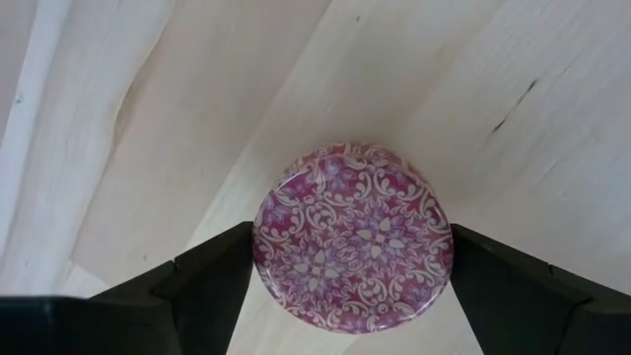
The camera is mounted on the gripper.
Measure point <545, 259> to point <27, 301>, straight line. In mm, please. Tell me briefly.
Best guess: 156mm.
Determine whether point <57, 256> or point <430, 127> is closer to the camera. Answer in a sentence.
Point <430, 127> is nearer the lens.
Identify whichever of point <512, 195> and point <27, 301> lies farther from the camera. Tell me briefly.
Farther: point <512, 195>
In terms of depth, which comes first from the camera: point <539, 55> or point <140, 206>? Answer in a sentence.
Point <539, 55> is in front.
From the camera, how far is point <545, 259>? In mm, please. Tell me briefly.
128mm from the camera.
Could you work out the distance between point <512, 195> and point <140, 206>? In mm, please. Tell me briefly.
Somewhere around 154mm.
